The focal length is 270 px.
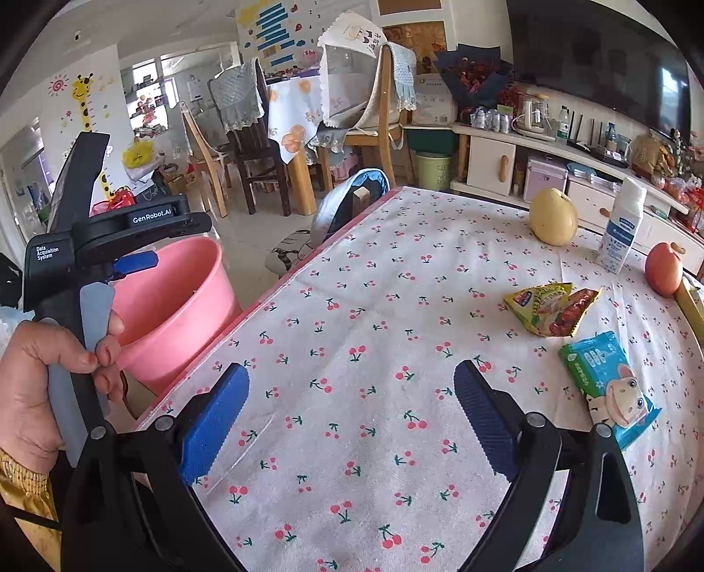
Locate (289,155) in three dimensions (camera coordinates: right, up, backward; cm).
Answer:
(-33.0, 69.3, -123.4)

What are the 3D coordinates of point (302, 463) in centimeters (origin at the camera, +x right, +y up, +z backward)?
(-3.5, -12.0, -15.9)

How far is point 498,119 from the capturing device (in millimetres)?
981

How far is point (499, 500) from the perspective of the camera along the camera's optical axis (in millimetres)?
118

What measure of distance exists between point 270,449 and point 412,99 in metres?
1.55

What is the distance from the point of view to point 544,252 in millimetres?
303

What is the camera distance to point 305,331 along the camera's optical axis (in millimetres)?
252

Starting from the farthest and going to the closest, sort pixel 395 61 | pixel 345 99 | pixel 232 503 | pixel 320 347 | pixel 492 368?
pixel 345 99, pixel 395 61, pixel 320 347, pixel 492 368, pixel 232 503

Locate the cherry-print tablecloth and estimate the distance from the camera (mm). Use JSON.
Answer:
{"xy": [374, 286], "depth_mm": 289}

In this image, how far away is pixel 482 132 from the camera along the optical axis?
1.05m

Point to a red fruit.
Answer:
(663, 269)

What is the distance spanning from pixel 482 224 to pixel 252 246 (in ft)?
4.09

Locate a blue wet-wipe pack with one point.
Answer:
(612, 383)

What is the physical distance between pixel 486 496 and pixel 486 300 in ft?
0.61

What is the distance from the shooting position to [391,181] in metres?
1.36

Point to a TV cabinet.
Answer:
(587,200)

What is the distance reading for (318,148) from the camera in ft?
4.53

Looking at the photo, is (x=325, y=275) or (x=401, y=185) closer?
(x=325, y=275)

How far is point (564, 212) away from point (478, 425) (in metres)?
0.34

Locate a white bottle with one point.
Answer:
(621,233)

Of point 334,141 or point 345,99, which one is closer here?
point 345,99

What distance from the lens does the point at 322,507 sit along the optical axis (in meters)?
0.13

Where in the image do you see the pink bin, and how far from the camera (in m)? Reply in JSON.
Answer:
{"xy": [176, 317], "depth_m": 0.214}
